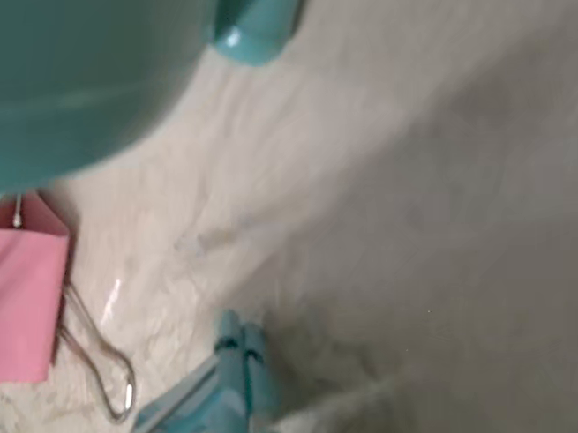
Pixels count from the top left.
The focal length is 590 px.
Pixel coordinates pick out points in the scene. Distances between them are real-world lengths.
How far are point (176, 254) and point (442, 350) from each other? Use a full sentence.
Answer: distance from point (176, 254) to point (442, 350) is roughly 5.7 cm
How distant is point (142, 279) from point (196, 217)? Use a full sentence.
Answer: A straight line from point (196, 217) to point (142, 279) would be 2.6 cm long.
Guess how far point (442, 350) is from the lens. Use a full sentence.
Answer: The camera sees point (442, 350) at a depth of 7.7 cm.
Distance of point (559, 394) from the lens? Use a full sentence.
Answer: The distance between the lens and point (559, 394) is 6.8 cm.
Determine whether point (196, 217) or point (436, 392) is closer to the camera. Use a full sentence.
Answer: Of point (196, 217) and point (436, 392), the one in front from the camera's view is point (436, 392).
